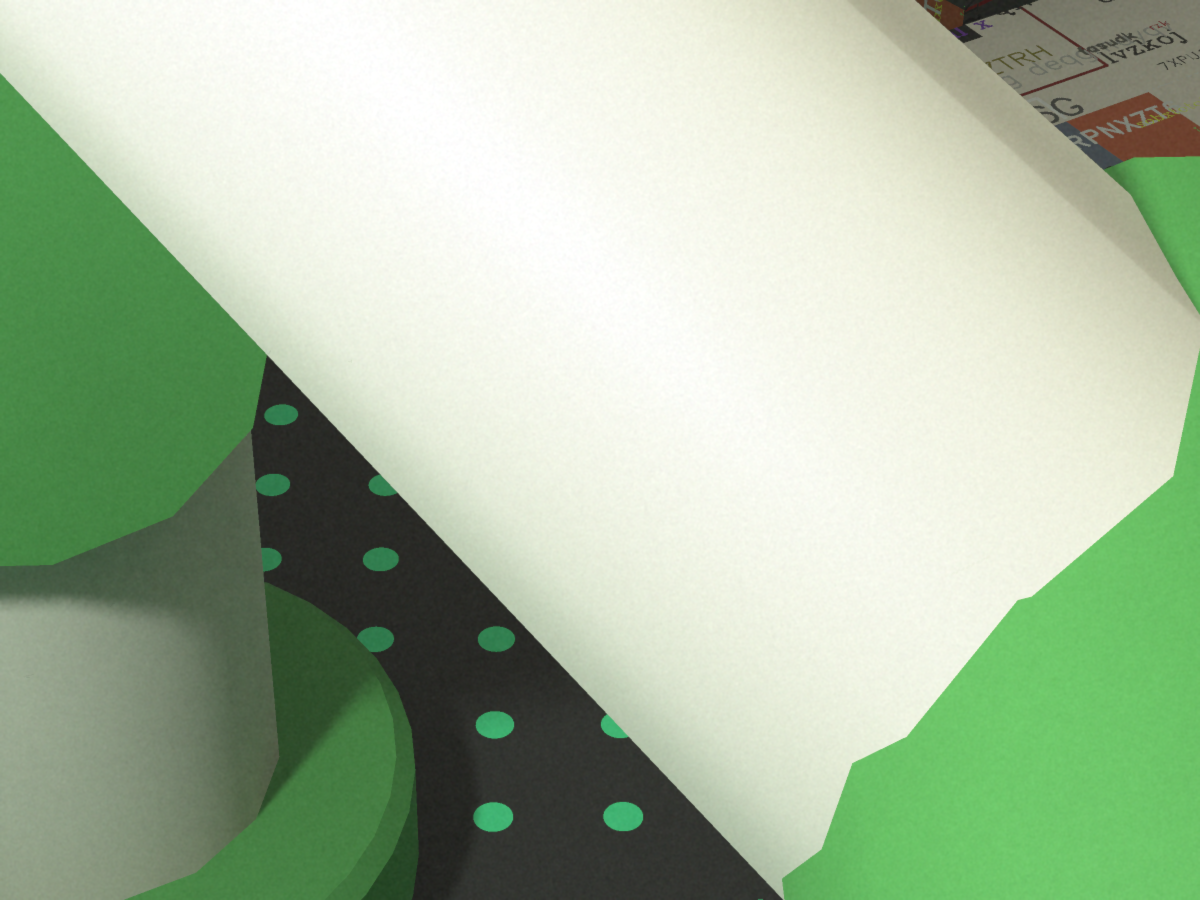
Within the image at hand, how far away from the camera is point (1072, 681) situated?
247 millimetres

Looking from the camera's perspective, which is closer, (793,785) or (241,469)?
(793,785)

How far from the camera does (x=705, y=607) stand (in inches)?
10.75

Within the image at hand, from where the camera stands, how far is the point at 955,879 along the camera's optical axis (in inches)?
9.62

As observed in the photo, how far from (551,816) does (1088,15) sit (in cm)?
39.4

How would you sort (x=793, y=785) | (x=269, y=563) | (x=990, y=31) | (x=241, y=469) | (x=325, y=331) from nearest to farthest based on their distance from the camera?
1. (x=793, y=785)
2. (x=325, y=331)
3. (x=241, y=469)
4. (x=269, y=563)
5. (x=990, y=31)

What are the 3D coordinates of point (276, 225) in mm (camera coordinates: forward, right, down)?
(295, -36, -25)

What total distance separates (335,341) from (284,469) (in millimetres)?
421

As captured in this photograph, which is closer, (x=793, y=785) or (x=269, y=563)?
(x=793, y=785)

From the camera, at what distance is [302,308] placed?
0.973 feet

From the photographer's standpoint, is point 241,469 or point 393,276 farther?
point 241,469

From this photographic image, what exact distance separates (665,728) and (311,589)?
39.6cm

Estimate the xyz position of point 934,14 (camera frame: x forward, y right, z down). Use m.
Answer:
(0.897, 0.113, -0.147)

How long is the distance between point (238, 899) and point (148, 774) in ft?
0.120

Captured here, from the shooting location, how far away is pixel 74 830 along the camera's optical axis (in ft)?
1.745

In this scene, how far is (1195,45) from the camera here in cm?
86.9

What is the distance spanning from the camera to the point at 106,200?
41.7 cm

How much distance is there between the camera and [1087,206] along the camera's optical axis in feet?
0.928

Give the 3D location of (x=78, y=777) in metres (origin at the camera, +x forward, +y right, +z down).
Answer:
(0.523, -0.102, 0.064)

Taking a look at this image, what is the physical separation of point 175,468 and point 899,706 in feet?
0.708

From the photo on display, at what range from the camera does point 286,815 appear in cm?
56.6

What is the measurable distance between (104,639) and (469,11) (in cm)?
25.0

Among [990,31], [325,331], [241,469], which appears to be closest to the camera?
[325,331]
